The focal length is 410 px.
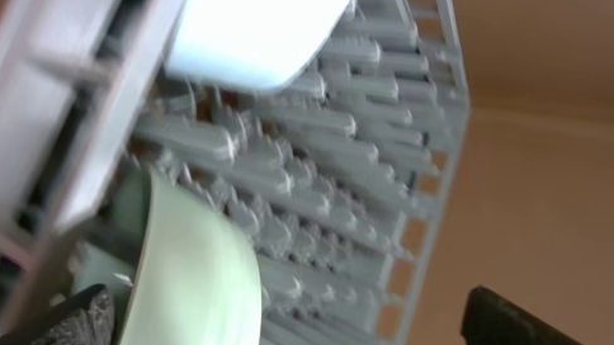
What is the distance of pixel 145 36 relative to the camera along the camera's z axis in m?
0.11

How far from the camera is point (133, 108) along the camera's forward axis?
111mm

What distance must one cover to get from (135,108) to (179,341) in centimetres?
6.3

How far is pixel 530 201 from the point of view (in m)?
0.67

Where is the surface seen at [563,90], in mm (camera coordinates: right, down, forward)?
(384, -123, 625)

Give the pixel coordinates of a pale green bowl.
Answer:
(198, 296)

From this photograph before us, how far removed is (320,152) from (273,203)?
60 mm

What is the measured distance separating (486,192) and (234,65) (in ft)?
2.09

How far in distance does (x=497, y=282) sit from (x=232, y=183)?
524 mm

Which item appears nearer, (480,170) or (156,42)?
(156,42)

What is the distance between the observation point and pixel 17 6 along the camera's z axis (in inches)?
5.32

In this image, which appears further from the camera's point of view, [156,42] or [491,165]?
[491,165]

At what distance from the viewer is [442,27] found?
1.300 feet

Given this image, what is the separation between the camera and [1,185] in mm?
123

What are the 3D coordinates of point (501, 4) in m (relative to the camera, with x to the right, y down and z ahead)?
(0.231, -0.200, 0.489)

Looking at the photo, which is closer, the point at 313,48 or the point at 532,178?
the point at 313,48

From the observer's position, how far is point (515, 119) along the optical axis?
0.71 meters

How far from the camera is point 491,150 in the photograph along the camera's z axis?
2.334 ft
